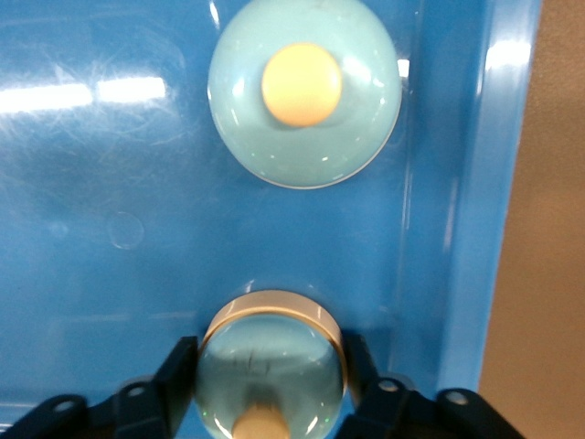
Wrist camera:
> How far back from the lens is pixel (499, 35)?
9.4 cm
> What is the distance between the held bell at pixel (270, 366) and pixel (499, 35), measured point to point?
12.3 cm
> what is distance of the held bell at pixel (270, 366) to the camera
12.3 cm
